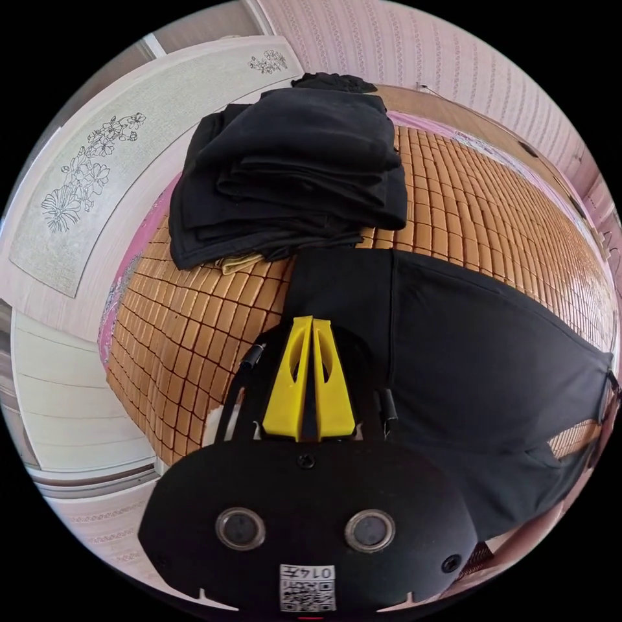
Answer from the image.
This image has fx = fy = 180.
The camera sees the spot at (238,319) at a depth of 22 centimetres.
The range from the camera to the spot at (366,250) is 20 centimetres.
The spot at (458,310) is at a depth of 16 centimetres.
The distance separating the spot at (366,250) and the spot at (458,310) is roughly 13 centimetres.
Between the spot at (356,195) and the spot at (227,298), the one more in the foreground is the spot at (356,195).
